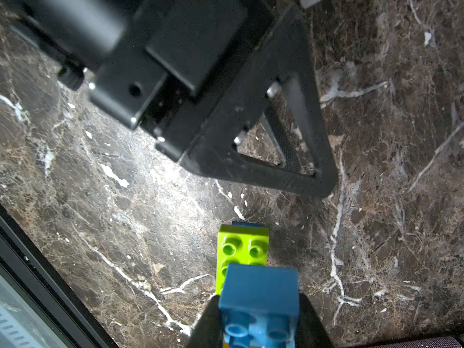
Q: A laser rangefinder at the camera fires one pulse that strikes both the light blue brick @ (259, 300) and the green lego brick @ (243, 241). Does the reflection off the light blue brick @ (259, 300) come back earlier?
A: yes
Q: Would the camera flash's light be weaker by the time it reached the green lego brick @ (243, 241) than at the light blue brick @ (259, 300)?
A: yes
